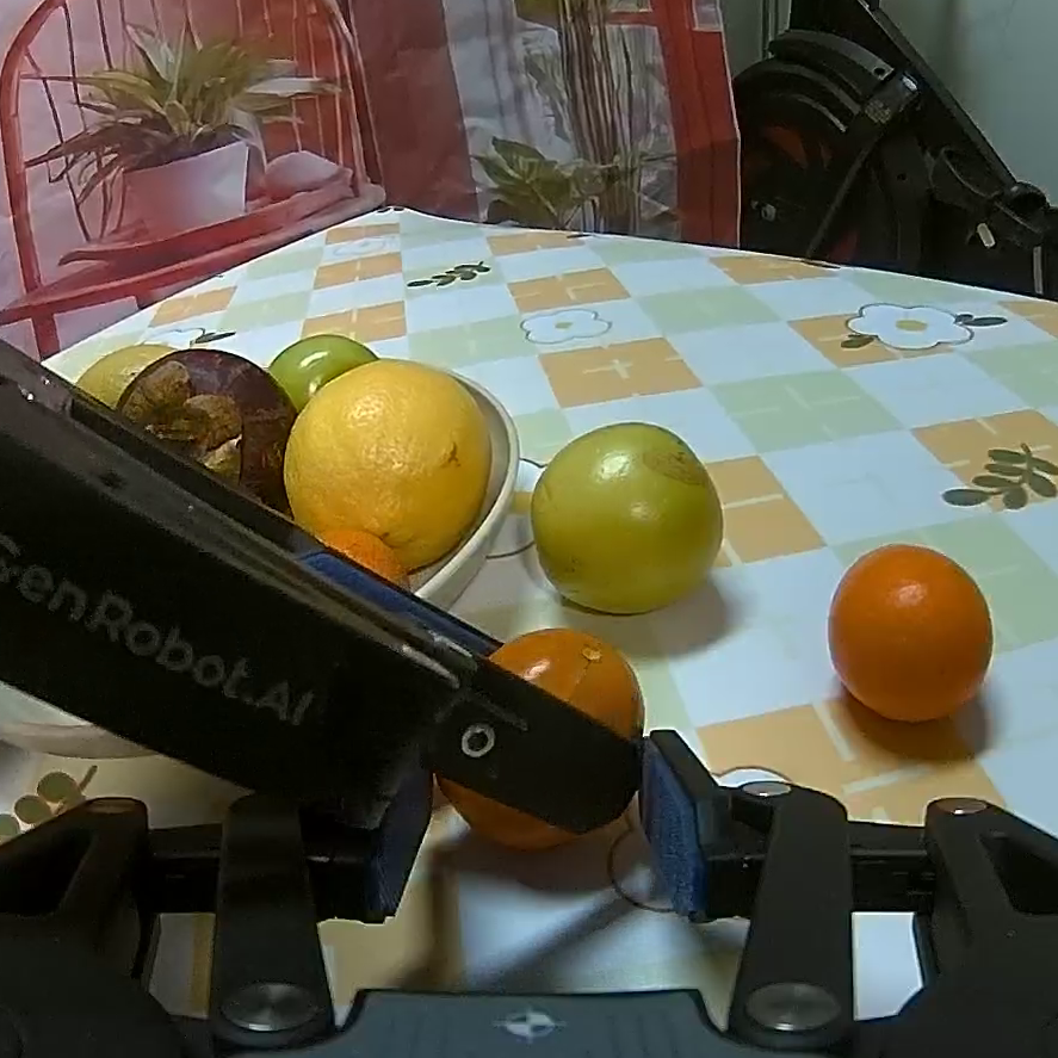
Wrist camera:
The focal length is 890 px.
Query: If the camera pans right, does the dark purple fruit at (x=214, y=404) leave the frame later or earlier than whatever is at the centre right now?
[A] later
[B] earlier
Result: B
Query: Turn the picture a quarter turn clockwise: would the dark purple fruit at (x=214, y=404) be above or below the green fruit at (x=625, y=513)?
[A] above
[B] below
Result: A
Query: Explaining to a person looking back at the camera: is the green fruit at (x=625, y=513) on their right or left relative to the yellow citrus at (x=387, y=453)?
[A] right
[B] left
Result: B
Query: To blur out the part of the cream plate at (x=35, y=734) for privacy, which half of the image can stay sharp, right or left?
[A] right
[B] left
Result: A
